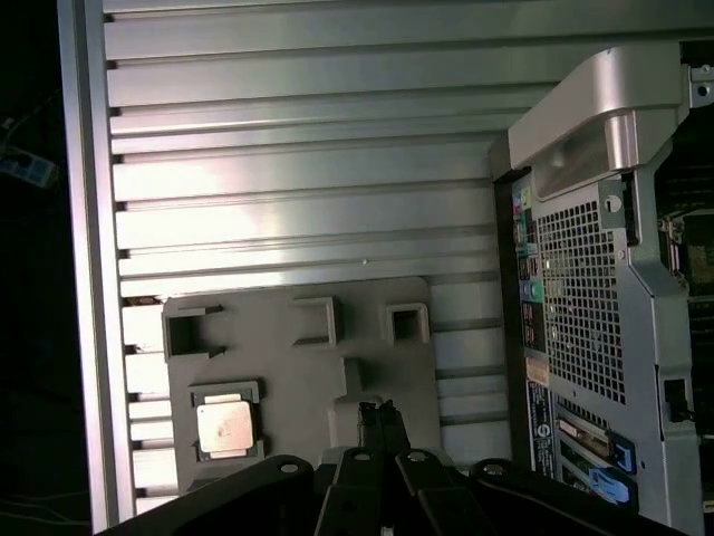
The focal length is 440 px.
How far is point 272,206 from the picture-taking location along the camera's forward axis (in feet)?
1.210

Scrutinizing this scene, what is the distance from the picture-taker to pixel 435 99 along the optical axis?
37.1cm

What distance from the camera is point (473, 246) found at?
37.2 cm

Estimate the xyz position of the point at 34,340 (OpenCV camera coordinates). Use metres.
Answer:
(-0.864, 0.171, 1.177)

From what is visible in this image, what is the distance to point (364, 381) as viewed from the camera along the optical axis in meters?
0.360

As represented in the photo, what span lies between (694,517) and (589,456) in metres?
0.090

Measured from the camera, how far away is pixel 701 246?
0.356m

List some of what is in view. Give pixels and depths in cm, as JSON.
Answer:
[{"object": "cpu", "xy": [225, 426], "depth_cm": 34.6}, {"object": "ribbed metal desk", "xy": [302, 169], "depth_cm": 36.9}, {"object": "grey holder plate", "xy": [298, 362], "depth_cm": 36.2}, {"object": "open computer case", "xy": [602, 279], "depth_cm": 24.6}]

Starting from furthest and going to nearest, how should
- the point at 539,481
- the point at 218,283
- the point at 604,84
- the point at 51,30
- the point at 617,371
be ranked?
the point at 51,30
the point at 218,283
the point at 617,371
the point at 604,84
the point at 539,481

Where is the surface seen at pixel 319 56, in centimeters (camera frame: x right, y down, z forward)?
(-3.0, -18.5, 37.0)

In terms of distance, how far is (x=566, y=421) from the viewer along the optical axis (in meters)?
0.327

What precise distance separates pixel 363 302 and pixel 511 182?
153mm

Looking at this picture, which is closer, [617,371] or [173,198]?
[617,371]

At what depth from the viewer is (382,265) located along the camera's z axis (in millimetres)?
371

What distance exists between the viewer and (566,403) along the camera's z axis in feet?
0.985

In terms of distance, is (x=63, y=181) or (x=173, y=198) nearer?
(x=173, y=198)

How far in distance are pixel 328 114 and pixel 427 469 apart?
1.057 feet

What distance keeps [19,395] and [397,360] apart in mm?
1269
